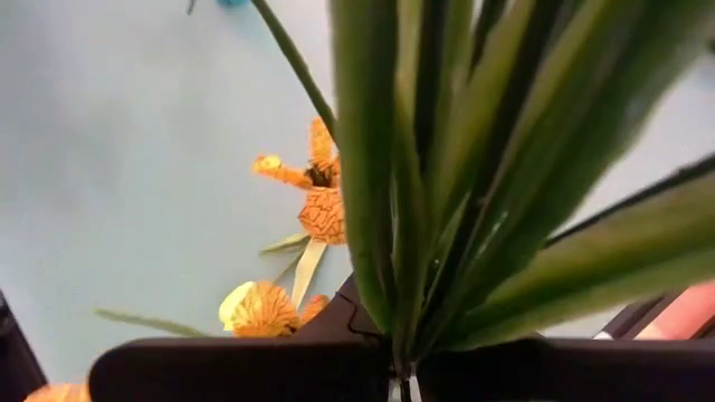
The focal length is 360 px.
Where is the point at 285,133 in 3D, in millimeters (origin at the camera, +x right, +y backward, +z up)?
(-86, -397, 76)

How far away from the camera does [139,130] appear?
1.386 feet

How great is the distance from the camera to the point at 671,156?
330mm

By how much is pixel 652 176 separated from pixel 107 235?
55.5cm

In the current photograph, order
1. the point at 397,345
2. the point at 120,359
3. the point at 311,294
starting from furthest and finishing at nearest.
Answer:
the point at 311,294
the point at 397,345
the point at 120,359

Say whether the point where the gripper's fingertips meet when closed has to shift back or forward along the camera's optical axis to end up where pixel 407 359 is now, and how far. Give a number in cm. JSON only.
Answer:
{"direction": "back", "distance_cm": 3.5}

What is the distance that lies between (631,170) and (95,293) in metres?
0.551

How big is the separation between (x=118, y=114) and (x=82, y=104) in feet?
0.181

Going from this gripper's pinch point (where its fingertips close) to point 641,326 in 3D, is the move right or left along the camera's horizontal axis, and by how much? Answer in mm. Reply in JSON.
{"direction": "right", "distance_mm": 219}

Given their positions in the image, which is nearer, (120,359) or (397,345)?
(120,359)

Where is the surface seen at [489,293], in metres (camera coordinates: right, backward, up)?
(0.024, -0.070, -0.018)

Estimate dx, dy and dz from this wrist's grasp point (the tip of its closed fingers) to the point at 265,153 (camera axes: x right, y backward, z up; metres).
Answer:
(-0.118, -0.286, 0.072)

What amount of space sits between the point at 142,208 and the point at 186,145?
0.275ft

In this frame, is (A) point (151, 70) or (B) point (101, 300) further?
(A) point (151, 70)

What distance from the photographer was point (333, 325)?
62 millimetres

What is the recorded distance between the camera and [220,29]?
1.443 feet

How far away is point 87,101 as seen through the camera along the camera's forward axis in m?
0.440

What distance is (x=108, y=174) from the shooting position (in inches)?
16.30

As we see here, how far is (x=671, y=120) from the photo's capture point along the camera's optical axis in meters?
0.339

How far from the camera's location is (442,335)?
7.2cm

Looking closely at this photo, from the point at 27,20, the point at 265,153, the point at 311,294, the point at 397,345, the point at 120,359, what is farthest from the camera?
the point at 27,20

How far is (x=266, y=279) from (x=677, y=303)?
14.28 inches

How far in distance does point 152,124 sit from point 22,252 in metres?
0.202

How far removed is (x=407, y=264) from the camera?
76 millimetres

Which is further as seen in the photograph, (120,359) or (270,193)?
(270,193)

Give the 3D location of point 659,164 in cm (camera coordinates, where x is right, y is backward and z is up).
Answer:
(27.2, -33.0, 3.5)

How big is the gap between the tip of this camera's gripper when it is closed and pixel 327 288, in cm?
25.2
